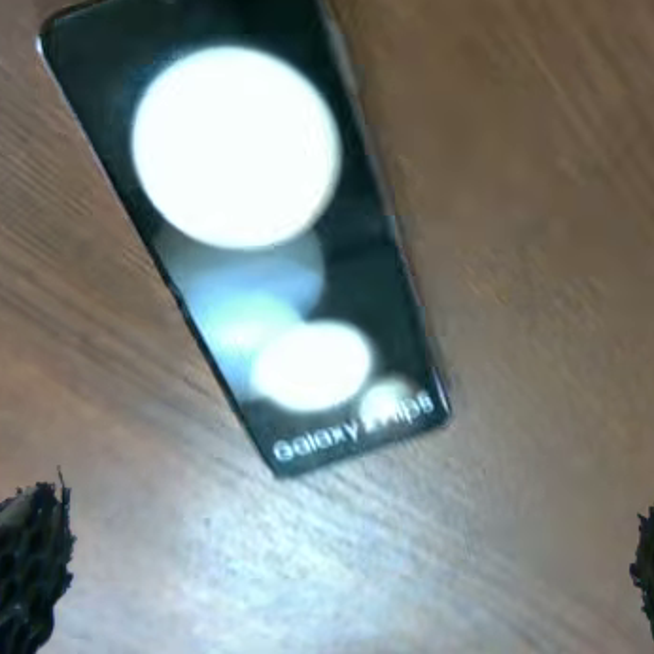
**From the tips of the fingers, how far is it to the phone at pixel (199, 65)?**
119 mm

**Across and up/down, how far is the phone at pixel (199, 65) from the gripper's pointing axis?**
left 41 mm, up 61 mm

